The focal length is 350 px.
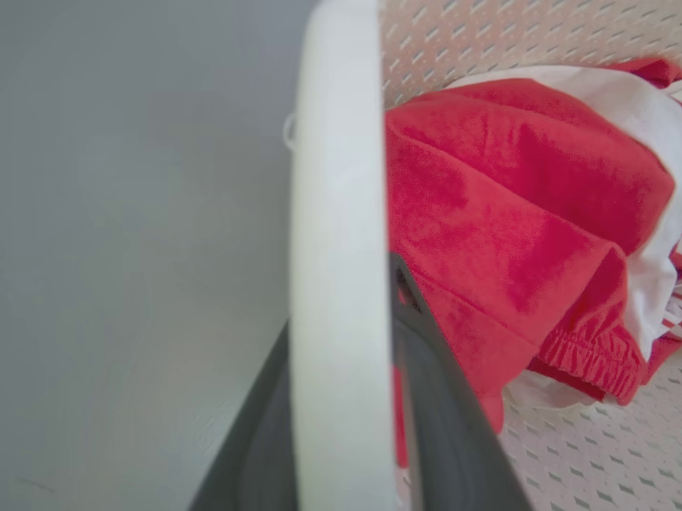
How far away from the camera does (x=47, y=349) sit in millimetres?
171

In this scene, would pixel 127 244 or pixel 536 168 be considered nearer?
pixel 536 168

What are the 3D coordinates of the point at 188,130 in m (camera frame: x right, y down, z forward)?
(-0.077, -0.063, 0.173)

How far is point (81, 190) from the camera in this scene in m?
0.167

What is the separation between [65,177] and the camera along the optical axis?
0.165 m

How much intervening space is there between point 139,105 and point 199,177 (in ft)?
0.146

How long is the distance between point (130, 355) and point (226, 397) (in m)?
0.054

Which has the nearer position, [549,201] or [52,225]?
[549,201]

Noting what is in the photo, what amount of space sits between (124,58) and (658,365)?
32.5 centimetres

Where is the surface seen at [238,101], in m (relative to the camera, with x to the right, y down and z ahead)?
(-0.053, -0.080, 0.177)

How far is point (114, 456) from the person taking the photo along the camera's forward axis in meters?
0.184

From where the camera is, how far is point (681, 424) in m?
0.156

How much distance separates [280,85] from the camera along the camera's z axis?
0.591ft

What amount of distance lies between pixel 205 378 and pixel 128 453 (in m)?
0.057

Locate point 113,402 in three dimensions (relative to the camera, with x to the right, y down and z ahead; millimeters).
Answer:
(-117, 76, 180)

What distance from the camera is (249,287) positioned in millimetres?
188

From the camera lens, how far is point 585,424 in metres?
0.164

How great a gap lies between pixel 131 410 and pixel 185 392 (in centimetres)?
2.8

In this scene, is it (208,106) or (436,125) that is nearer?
(436,125)

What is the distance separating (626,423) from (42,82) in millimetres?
324

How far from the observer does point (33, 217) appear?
16.4 cm
